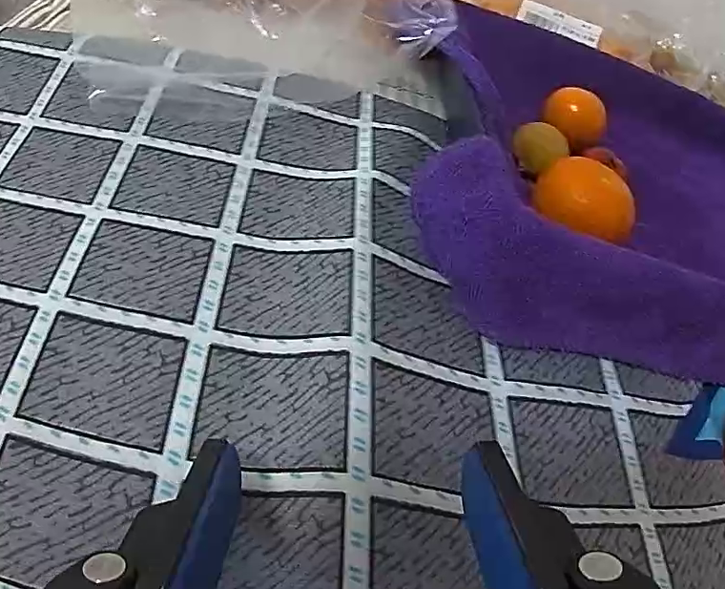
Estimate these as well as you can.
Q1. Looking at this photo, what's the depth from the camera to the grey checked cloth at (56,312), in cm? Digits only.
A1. 14.0

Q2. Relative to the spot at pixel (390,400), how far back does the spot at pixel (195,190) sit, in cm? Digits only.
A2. 4.1

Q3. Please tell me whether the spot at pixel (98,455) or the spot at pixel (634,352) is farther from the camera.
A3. spot at pixel (634,352)

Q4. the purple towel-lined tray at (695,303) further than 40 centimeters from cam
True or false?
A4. False.

